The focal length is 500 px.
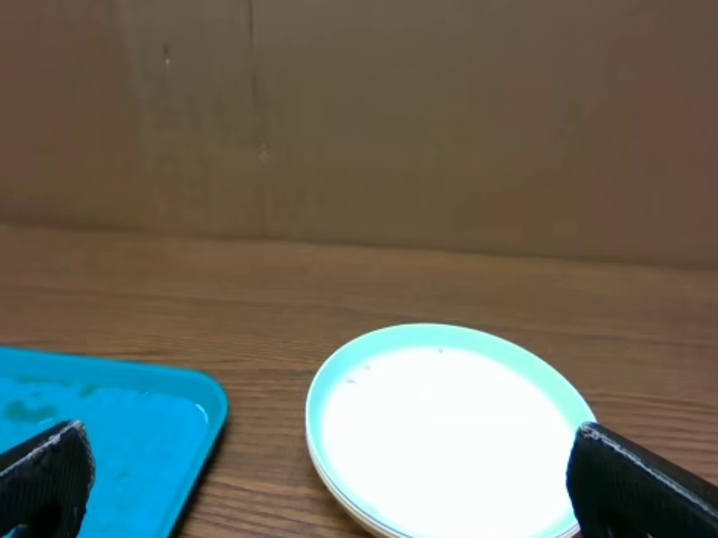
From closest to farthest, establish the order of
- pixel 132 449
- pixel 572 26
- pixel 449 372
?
pixel 132 449, pixel 449 372, pixel 572 26

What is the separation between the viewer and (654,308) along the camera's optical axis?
517mm

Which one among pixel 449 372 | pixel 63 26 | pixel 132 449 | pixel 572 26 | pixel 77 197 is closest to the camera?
pixel 132 449

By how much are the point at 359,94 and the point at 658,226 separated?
1.214ft

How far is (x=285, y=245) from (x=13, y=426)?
0.370m

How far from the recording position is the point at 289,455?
32.5 cm

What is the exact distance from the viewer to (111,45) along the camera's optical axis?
1.805 feet

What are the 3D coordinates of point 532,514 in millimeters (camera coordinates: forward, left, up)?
(284, -97, -137)

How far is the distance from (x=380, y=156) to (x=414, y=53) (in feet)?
0.381

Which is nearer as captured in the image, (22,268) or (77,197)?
(22,268)

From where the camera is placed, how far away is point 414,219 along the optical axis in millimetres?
615

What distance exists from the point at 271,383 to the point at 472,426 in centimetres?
15.4

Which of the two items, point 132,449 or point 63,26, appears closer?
point 132,449

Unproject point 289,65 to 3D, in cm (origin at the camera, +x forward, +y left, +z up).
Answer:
(54.2, 7.6, 22.4)

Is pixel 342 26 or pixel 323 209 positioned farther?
pixel 323 209

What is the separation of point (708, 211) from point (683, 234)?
33mm

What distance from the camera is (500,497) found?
0.296m

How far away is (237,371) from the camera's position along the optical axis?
15.85 inches

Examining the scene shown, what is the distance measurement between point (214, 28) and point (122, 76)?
0.432 ft

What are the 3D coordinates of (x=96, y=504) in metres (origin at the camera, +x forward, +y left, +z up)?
(0.280, 0.153, -0.137)

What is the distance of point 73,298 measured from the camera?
499 millimetres

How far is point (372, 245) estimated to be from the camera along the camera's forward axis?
64.1 centimetres

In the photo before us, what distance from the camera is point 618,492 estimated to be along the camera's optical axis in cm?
8.2
